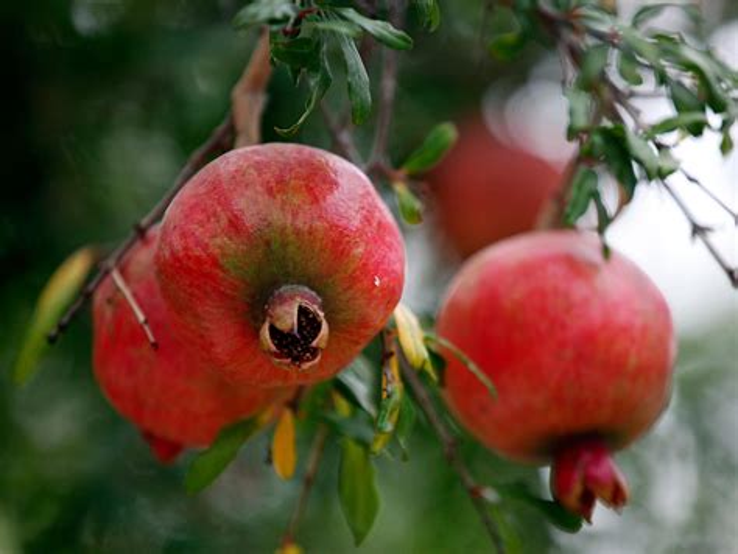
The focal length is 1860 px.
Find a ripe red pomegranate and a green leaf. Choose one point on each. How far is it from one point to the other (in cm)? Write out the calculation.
Ripe red pomegranate: at (559, 358), depth ≈ 64.9 cm
Green leaf: at (52, 310), depth ≈ 68.8 cm
Gap across the image ≈ 18.4 cm
Depth gap = 68.8 - 64.9 = 3.9 cm
Straight-line distance = sqrt(gap across the image^2 + depth gap^2) = sqrt(18.4^2 + 3.9^2) = 18.8 cm
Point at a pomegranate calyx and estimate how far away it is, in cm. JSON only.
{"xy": [587, 478], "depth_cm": 65.4}
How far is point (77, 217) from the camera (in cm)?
91.7
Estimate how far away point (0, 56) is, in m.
0.913
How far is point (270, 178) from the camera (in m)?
0.546
